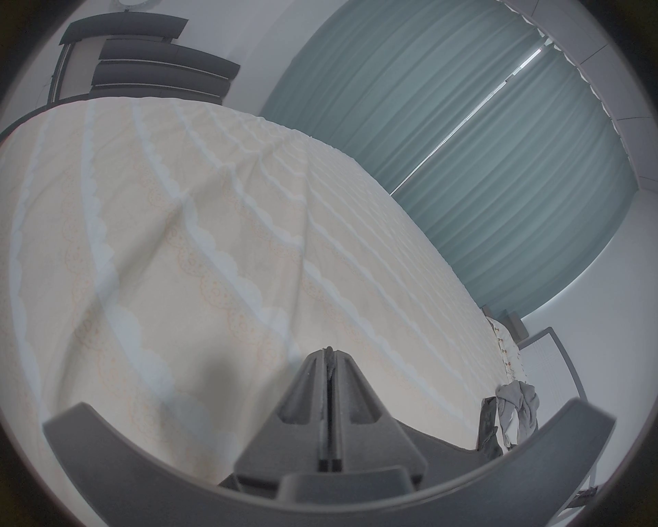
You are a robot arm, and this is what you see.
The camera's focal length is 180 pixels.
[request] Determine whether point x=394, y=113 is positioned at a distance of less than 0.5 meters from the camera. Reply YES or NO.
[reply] NO
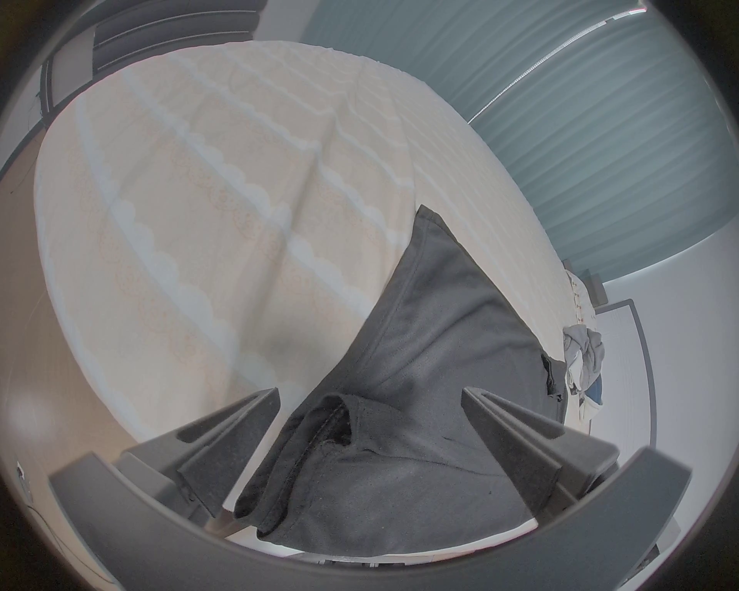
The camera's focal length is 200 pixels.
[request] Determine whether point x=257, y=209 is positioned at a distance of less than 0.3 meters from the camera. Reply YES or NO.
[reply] YES
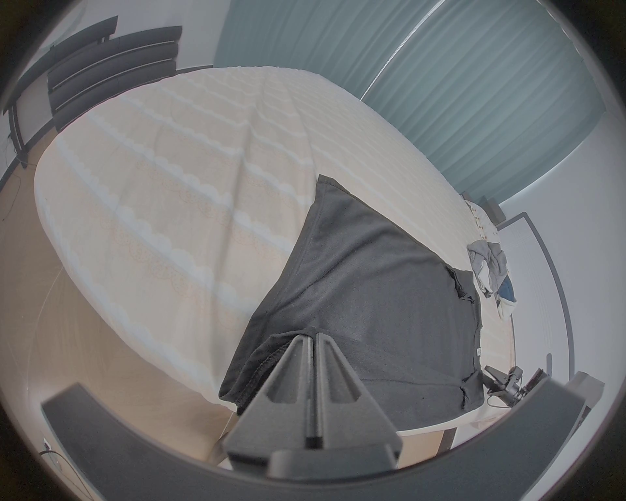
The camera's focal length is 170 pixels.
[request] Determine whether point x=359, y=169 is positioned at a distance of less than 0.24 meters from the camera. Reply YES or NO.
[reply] NO
